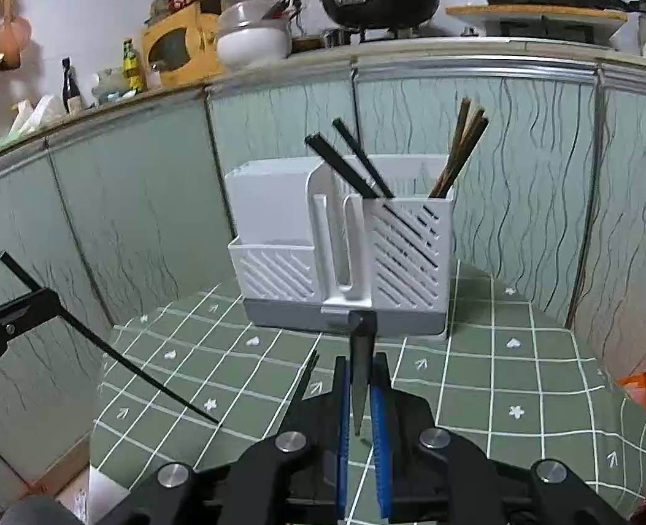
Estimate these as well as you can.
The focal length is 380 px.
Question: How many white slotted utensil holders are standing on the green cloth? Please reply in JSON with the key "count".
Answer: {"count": 1}

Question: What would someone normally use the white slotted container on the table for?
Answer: It is normally used to hold and drain chopsticks and other utensils.

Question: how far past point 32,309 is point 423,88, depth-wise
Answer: That's about 428 millimetres.

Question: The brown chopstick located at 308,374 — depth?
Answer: I'd say 372 millimetres.

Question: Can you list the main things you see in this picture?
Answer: Chopsticks, a white holder, a green checked cloth, gripper jaws, bottles, bowls

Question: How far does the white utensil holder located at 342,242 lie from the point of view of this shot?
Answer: Maybe 377 millimetres.

